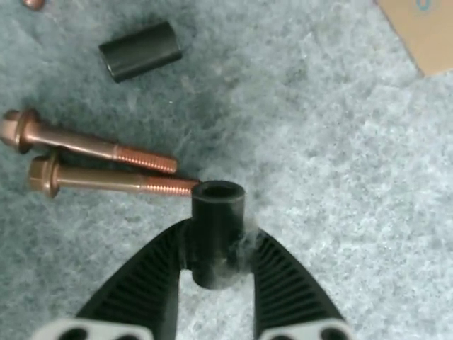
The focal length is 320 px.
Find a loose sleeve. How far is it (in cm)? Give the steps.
Position in the image: (140, 52)
Endpoints: (106, 64), (176, 38)
Apparent size = √((176 - 106)² + (64 - 38)²) = 75 px
Physical size ≈ 3.3 cm
Depth = focal length × physical size / apparent size = 320 × 3.3 / 75 = 14.1 cm
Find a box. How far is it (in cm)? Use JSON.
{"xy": [425, 29], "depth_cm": 16.6}
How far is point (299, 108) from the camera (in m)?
0.168
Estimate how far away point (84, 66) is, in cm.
15.0
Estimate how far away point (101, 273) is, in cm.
15.0
